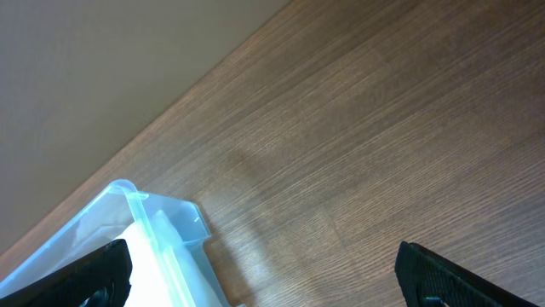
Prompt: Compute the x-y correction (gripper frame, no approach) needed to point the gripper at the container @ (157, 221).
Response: left: 12.7 centimetres / down: 12.7 centimetres

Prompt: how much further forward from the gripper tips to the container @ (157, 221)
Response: 17.6 centimetres

